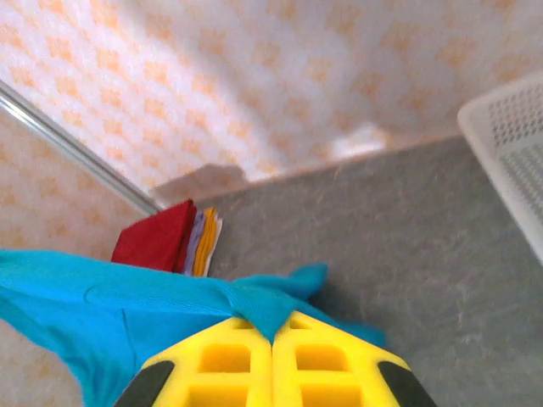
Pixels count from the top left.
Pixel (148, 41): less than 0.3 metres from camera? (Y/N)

N

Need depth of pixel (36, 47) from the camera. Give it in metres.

It's about 0.637 metres away.

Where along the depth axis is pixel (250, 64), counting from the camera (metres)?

About 0.598 metres.

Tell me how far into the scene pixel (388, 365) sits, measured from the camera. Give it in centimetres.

It's about 6.2 centimetres away.

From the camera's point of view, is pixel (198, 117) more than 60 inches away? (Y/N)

N

